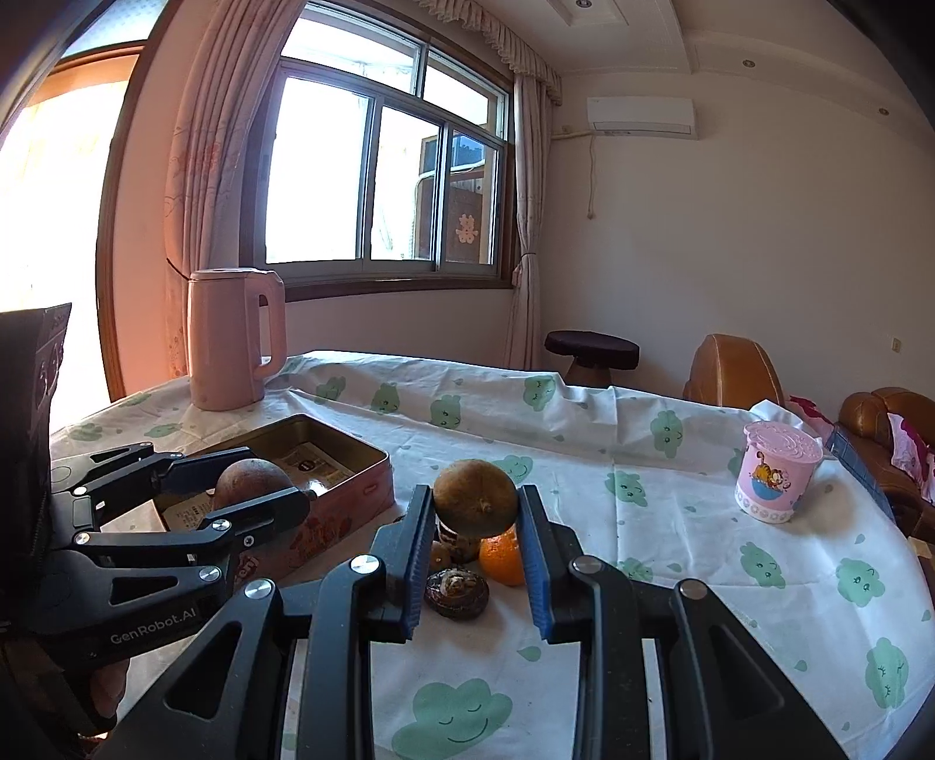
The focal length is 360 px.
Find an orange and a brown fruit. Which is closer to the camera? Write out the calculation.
Orange: pixel (501, 563), depth ≈ 22.0 cm
Brown fruit: pixel (475, 497), depth ≈ 10.7 cm
Depths: 10.7 < 22.0
Closer to the camera: brown fruit
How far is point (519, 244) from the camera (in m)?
2.27
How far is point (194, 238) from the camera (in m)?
0.75
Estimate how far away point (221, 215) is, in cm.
80.2
